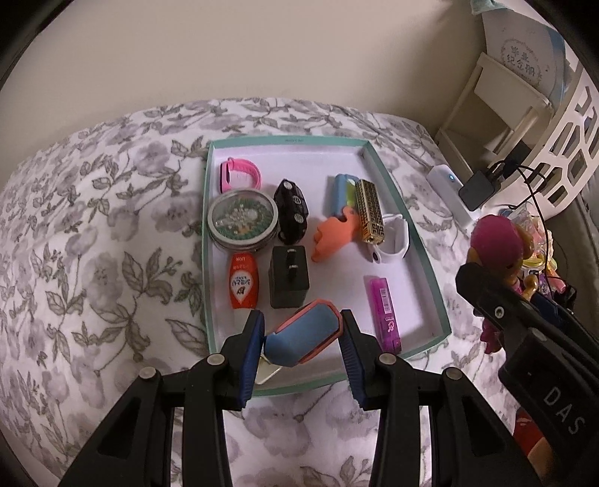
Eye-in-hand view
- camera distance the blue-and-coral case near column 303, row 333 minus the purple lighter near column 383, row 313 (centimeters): -11.1
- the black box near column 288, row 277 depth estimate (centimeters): 17.3
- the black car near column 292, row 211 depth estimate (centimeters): 22.6
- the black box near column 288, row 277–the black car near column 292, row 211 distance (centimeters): 8.1
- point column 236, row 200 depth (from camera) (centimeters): 22.4
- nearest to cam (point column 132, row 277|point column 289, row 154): point column 132, row 277
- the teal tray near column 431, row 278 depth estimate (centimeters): 22.6
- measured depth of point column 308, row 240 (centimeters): 24.9
